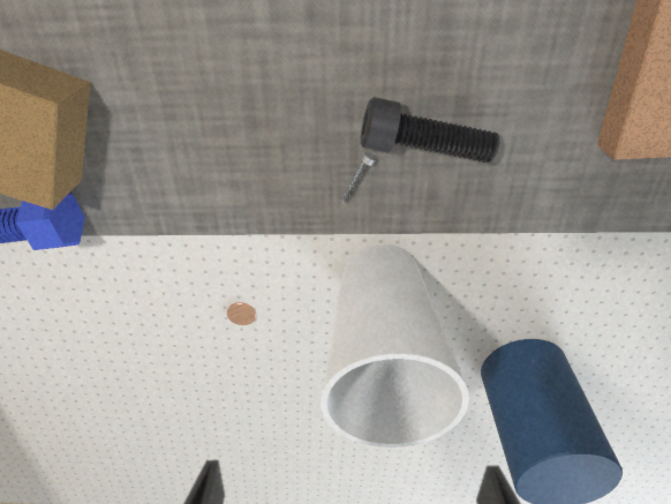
**Question:** What's the z-distance of the bolt @ <357, 175> from the camera?
(A) 13 centimetres
(B) 26 centimetres
**Answer:** B

**Question:** What's the z-distance of the coin @ <241, 314> from the camera?
(A) 15 centimetres
(B) 22 centimetres
(C) 33 centimetres
(D) 48 centimetres
**Answer:** C

**Question:** What's the z-distance of the box @ <21, 126> from the camera?
(A) 13 centimetres
(B) 21 centimetres
**Answer:** B

**Question:** What's the z-distance of the cup @ <385, 329> from the camera?
(A) 11 centimetres
(B) 22 centimetres
**Answer:** B

